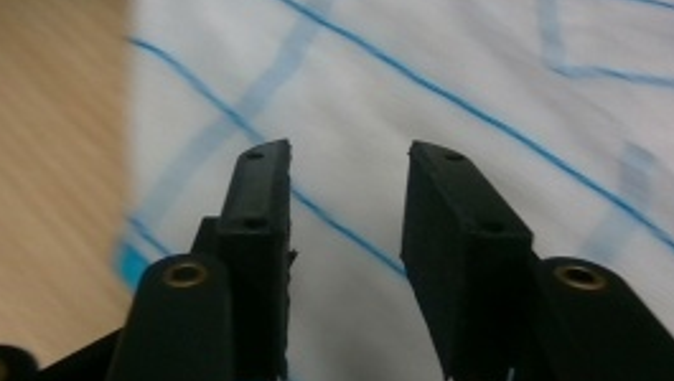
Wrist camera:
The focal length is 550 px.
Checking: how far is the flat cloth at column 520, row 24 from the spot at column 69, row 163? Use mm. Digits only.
159
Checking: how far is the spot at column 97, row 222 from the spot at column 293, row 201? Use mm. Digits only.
52
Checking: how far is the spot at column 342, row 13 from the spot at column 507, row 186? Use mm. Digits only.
82
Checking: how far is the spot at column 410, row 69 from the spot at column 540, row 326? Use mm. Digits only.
128
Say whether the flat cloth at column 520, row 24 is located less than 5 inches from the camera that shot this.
no
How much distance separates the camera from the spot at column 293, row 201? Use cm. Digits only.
15.3
